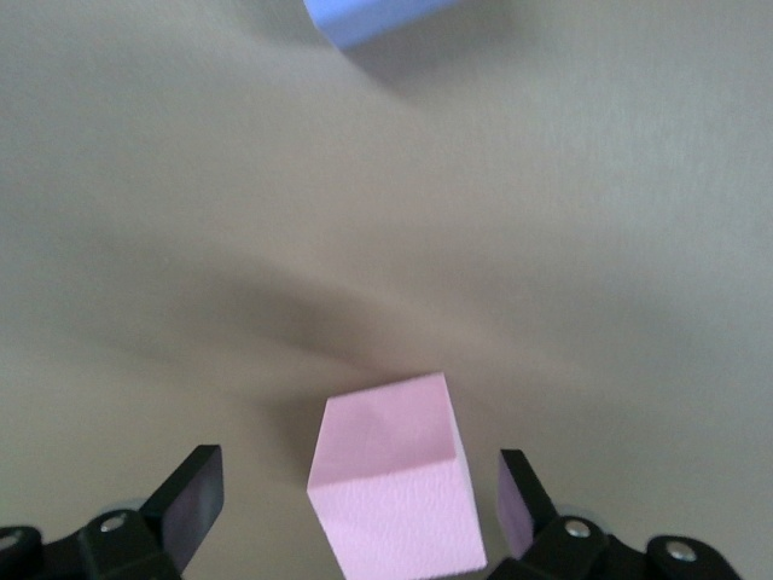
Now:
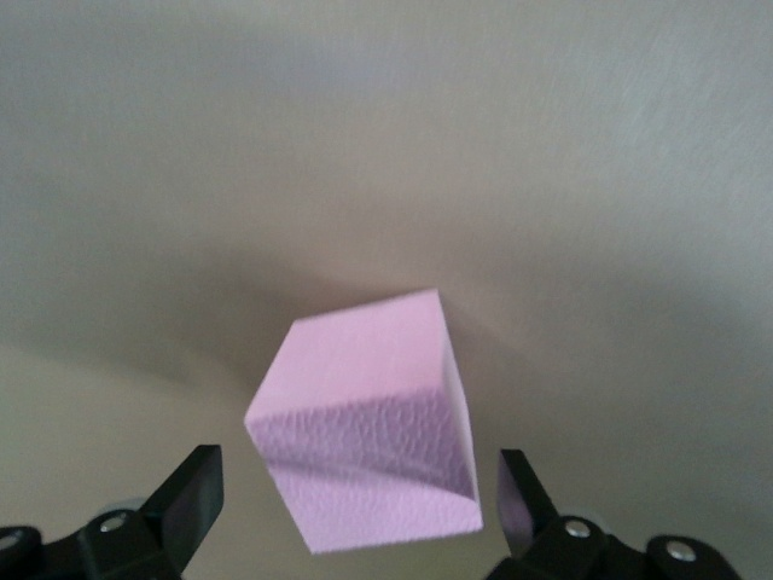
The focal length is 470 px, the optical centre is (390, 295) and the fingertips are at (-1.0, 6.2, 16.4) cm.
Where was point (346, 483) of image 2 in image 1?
[383, 535]
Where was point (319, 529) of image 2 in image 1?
[360, 573]
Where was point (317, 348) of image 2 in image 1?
[353, 425]
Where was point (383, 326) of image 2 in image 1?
[404, 407]
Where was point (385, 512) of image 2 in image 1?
[412, 556]
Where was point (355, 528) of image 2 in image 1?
[388, 570]
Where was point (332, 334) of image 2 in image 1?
[363, 411]
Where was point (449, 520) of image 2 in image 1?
[461, 560]
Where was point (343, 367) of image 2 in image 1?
[379, 444]
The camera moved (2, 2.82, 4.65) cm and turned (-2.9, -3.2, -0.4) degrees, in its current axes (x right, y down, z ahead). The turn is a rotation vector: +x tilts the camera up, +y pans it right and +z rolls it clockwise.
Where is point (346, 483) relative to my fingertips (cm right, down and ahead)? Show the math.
Match in image 1: (383, 535)
Lens distortion: small
With the camera's turn undone = (383, 535) rotated by (2.9, 3.2, 0.4) degrees = (408, 506)
Disparity in x = 408 - 346 = 62 px
Pixels from centre = 408 - 390 = 18 px
Depth = (focal length × move right - pixels from centre × move ahead) / disparity = (470 × 2 - 18 × 4.65) / 62 = (940 - 83.7) / 62 = 856.3 / 62 = 13.8 cm
Right of the camera = (x - centre x) × depth / focal length = (346 - 390) × 13.8 / 470 = -1.3 cm
Down from the camera = (y - centre y) × depth / focal length = (483 - 295) × 13.8 / 470 = 5.5 cm
Offset = (right, down, depth) - fingertips = (-1.3, 5.5, 13.8) - (-1.0, 6.2, 16.4) = (-0.3, -0.7, -2.6) cm
Is that point where the fingertips would close? maybe
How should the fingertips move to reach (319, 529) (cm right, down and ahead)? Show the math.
Match in image 1: (360, 573)
Lens distortion: small
With the camera's turn undone = (360, 573) rotated by (2.9, 3.2, 0.4) degrees = (385, 541)
Disparity in x = 385 - 319 = 66 px
Pixels from centre = 385 - 390 = -5 px
Depth = (focal length × move right - pixels from centre × move ahead) / disparity = (470 × 2 - (-5) × 4.65) / 66 = (940 - (-23.25)) / 66 = 963.25 / 66 = 14.6 cm
Right of the camera = (x - centre x) × depth / focal length = (319 - 390) × 14.6 / 470 = -2.2 cm
Down from the camera = (y - centre y) × depth / focal length = (529 - 295) × 14.6 / 470 = 7.3 cm
Offset = (right, down, depth) - fingertips = (-2.2, 7.3, 14.6) - (-1.0, 6.2, 16.4) = (-1.2, 1.1, -1.8) cm
Is that point where the fingertips would close? yes
